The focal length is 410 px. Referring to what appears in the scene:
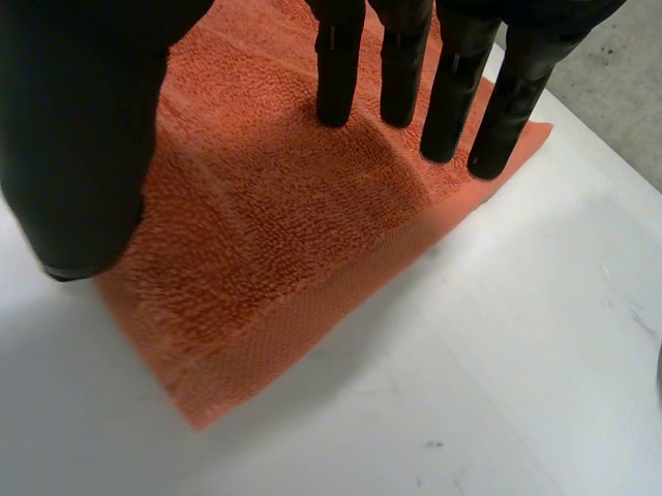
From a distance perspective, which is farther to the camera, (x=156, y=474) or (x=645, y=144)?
(x=645, y=144)

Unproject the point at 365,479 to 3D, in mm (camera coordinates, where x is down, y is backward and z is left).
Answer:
(62, -106, -10)

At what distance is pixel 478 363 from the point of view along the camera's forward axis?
0.154 m

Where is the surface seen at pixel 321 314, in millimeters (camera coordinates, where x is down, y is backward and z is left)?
(22, -129, 2)

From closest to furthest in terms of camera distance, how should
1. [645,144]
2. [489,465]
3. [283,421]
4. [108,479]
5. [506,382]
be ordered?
[108,479] → [283,421] → [489,465] → [506,382] → [645,144]

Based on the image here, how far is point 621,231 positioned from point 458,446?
29.6 cm

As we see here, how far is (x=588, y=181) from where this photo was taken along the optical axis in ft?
1.238

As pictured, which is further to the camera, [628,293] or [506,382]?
[628,293]

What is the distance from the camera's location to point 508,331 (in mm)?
175

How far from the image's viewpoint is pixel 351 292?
0.141 m

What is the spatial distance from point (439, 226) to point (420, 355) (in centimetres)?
6.9

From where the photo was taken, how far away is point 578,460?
14.8 cm

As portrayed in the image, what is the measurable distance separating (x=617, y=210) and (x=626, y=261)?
92 mm

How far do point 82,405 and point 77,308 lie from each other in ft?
0.079

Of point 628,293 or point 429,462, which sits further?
point 628,293

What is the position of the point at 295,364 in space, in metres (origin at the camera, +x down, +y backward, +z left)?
(0.034, -0.117, 0.009)

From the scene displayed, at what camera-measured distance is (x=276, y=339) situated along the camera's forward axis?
0.383 feet

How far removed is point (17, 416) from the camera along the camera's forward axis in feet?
0.263

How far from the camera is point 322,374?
0.119 m

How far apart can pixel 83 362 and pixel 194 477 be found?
0.118 ft

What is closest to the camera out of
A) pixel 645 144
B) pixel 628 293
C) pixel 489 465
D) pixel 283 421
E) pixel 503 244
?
pixel 283 421

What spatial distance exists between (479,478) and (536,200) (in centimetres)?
21.3

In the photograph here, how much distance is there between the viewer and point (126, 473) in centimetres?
8.3
